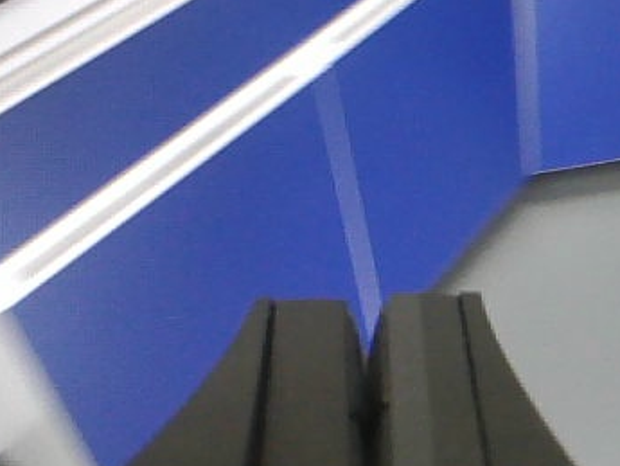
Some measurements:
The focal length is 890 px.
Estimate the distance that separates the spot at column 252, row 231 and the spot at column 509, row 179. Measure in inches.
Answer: 20.4 in
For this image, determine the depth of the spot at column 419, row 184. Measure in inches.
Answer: 41.8 in
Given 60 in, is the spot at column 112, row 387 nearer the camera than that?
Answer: Yes
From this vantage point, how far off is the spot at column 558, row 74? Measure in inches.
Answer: 47.5 in
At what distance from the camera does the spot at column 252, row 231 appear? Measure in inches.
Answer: 34.0 in
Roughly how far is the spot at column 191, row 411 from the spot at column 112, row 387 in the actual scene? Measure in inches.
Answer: 29.0 in
